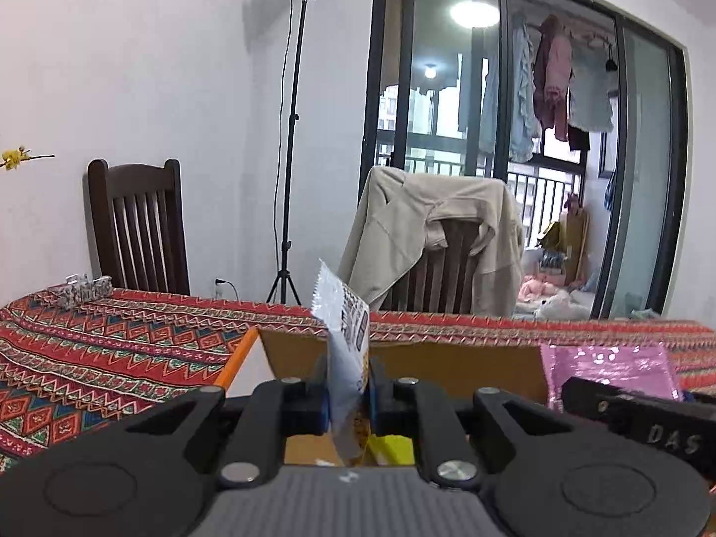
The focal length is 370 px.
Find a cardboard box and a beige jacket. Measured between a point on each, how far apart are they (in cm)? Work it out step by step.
Cardboard box: pixel (266, 355), depth ≈ 33.2 cm
Beige jacket: pixel (404, 207), depth ≈ 108.6 cm
Gap across the image ≈ 36.0 cm
Depth gap = 108.6 - 33.2 = 75.4 cm
Total distance = √(gap across the image² + depth gap²) = √(36.0² + 75.4²) = 83.6 cm
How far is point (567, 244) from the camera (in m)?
3.446
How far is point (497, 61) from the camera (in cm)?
175.0
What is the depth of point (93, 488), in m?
0.044
